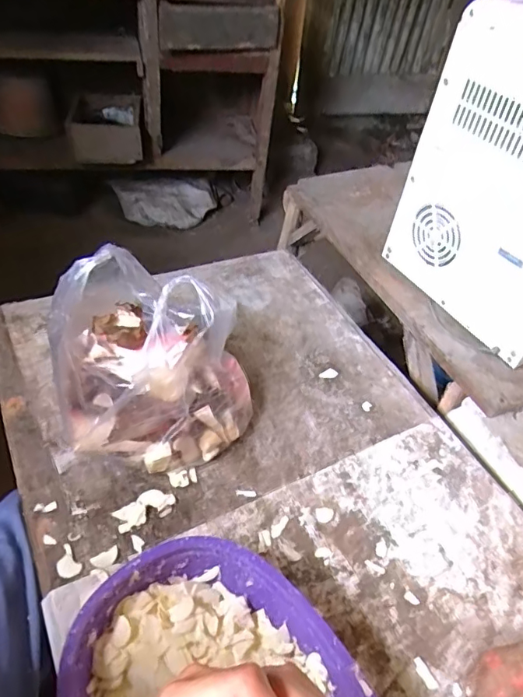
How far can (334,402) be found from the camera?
0.731 metres

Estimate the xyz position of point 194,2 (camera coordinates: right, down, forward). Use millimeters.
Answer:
(-204, -1049, 1535)

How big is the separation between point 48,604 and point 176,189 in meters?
1.797

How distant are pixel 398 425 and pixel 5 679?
535 mm

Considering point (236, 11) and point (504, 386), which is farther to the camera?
point (236, 11)

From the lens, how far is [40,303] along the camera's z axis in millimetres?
798

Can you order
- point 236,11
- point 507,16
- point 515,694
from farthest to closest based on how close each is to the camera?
point 236,11 > point 507,16 > point 515,694

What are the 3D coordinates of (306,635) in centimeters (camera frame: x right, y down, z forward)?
(4.1, 26.3, 46.5)

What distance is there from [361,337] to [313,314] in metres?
0.091

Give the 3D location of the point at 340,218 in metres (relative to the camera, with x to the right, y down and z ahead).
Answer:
(0.162, -0.268, 1.040)

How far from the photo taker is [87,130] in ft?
5.394

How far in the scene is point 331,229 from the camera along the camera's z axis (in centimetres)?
101.4

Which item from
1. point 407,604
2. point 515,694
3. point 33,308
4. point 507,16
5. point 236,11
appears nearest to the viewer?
point 515,694

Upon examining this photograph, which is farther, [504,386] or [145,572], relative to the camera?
[504,386]

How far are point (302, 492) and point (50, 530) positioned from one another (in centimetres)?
29.2

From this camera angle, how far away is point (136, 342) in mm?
582

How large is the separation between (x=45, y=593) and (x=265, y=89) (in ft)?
5.659

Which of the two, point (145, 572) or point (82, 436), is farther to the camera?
point (82, 436)

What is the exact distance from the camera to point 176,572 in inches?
19.76

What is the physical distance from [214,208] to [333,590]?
1788mm

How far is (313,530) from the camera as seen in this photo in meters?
0.595

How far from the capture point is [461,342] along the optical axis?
0.801 metres

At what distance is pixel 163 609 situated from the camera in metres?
0.480
